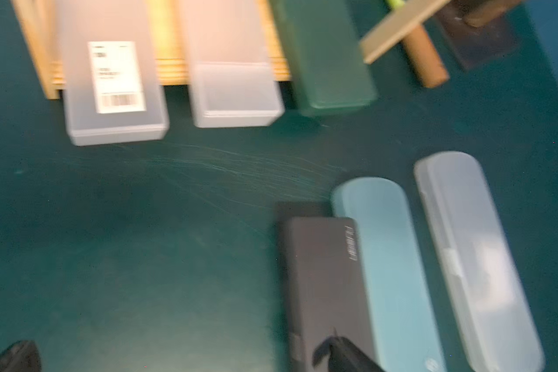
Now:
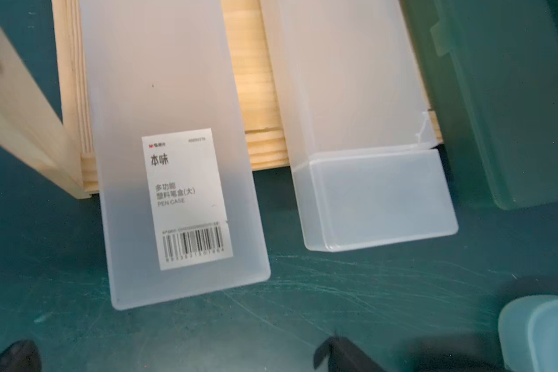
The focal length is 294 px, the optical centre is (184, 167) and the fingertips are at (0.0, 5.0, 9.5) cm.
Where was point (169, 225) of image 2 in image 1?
[105, 90]
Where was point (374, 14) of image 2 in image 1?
out of view
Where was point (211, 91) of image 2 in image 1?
[134, 23]
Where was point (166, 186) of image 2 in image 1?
[104, 69]
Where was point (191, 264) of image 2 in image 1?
[119, 111]
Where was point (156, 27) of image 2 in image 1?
out of view
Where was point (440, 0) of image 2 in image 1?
out of view
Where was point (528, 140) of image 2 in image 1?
[330, 70]
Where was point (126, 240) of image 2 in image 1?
[78, 95]
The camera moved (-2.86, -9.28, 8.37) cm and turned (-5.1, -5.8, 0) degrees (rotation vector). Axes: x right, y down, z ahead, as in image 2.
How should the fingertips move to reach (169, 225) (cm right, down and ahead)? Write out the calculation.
Same point in image 1: (105, 90)
Lens distortion: small, but non-square pixels can throw off triangulation
Depth by eye ≈ 12.4 cm
Right of the camera = (x - centre x) × depth / focal length = (169 - 184) × 12.4 / 294 = -0.6 cm
Down from the camera = (y - centre y) × depth / focal length = (225 - 167) × 12.4 / 294 = 2.4 cm
From the fingertips = (right, down, depth) - fingertips = (-0.6, 2.4, 12.4) - (0.0, 5.0, 9.5) = (-0.6, -2.6, 2.9) cm
Would closing now pinch that exact spot? no
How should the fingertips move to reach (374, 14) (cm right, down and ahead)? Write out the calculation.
Same point in image 1: out of view, so can't triangulate
Depth by eye ≈ 16.2 cm
Right of the camera ≈ 10.5 cm
Down from the camera ≈ -7.9 cm
From the fingertips = (right, down, depth) - fingertips = (10.5, -7.9, 16.2) - (0.0, 5.0, 9.5) = (10.5, -12.9, 6.7) cm
Would closing now pinch that exact spot? no
